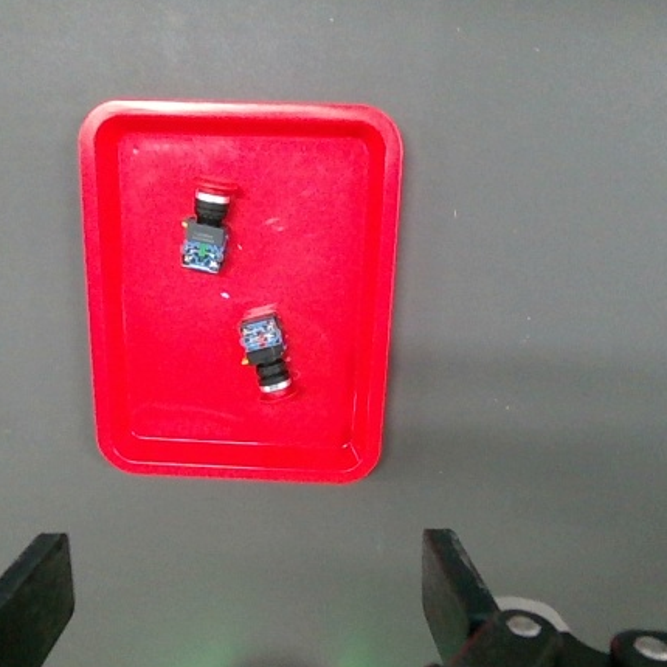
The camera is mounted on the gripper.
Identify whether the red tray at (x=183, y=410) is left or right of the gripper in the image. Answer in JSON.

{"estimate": "left"}

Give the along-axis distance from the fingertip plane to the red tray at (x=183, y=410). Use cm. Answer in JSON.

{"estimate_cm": 41.2}

